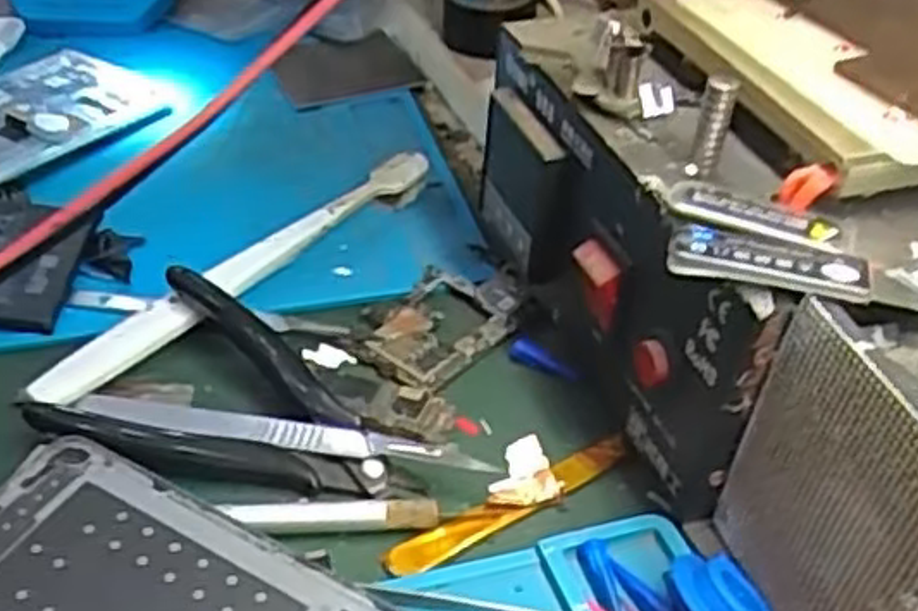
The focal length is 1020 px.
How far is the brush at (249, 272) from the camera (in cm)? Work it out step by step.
Edge pixels: (32, 401), (428, 161)
Physical size across the line of sight ≈ 16.7 cm
Size in the image = √((428 − 32)² + (401 − 161)²) = 463 px
Depth = focal length × physical size ÷ size in the image = 1020 × 16.7 ÷ 463 = 36.8 cm
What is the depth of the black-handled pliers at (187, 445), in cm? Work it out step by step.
Edge pixels: (21, 403), (422, 490)
Physical size across the line of sight ≈ 13.0 cm
Size in the image = √((422 − 21)² + (490 − 403)²) = 410 px
Depth = focal length × physical size ÷ size in the image = 1020 × 13.0 ÷ 410 = 32.3 cm
